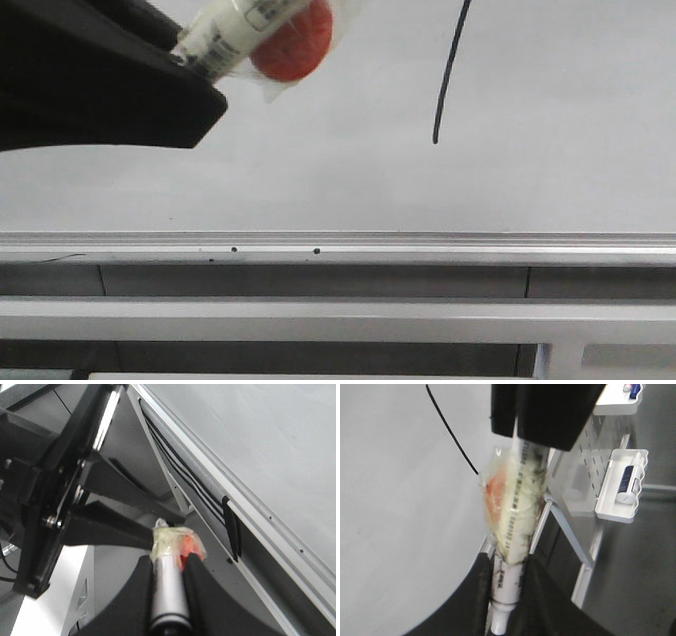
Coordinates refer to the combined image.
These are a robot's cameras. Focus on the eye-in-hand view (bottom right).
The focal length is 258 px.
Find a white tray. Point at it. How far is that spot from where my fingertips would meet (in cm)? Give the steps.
Where the fingertips would meet: at (507, 573), depth ≈ 11.6 cm
White tray: at (621, 507), depth ≈ 59.5 cm
Ahead = object depth - fingertip depth = 59.5 - 11.6 = 47.9 cm
Right of the fingertips ≈ 25.8 cm
Down from the fingertips ≈ -1.6 cm
Total distance = √(ahead² + right² + down²) = √(47.9² + 25.8² + (-1.6)²) = 54.4 cm
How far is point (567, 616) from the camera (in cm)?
7.0
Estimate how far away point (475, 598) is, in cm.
7.8
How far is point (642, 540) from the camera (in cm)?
94.1
